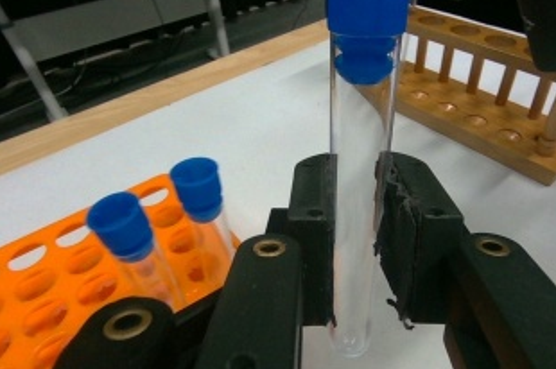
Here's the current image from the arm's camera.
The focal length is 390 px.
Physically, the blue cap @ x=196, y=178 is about 2 cm in length.
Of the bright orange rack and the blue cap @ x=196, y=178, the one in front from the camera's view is the blue cap.
